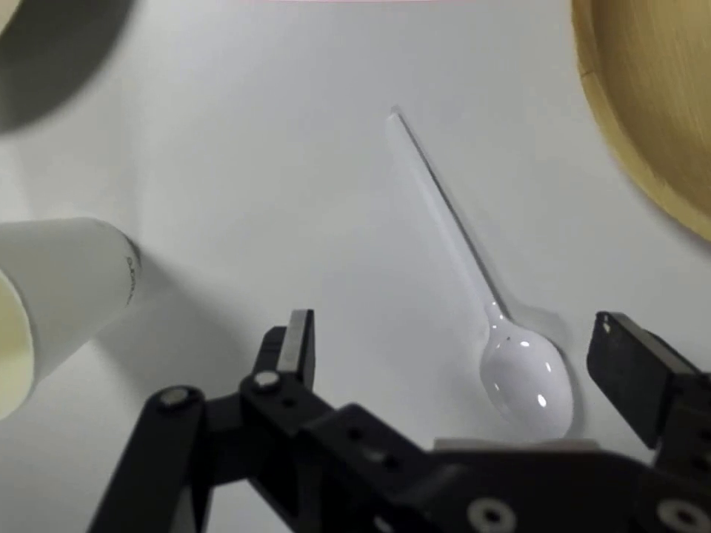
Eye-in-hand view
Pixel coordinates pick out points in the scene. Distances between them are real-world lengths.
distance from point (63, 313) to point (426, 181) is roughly 15.6 cm
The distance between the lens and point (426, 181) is 22.7 cm.
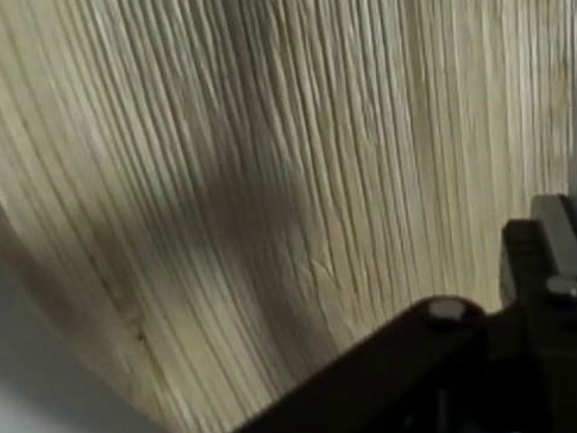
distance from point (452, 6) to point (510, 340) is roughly 9.5 cm
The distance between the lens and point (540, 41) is 19.7 cm.
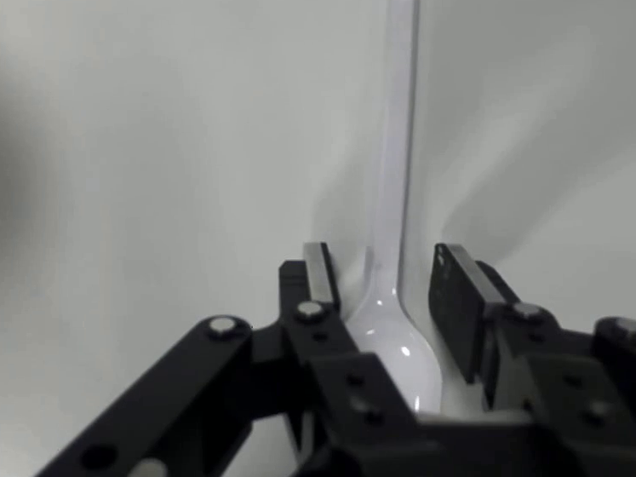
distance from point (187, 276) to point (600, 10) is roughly 13.1 cm
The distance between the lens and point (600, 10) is 15.3 cm.
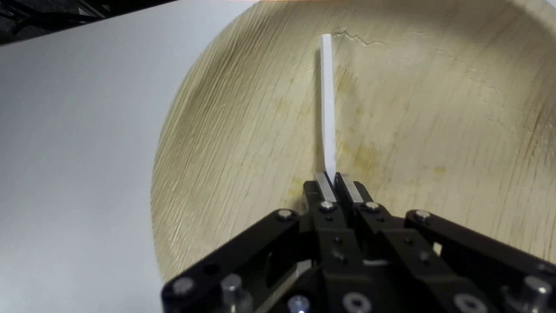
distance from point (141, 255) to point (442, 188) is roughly 18.6 cm
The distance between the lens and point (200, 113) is 16.8 cm.
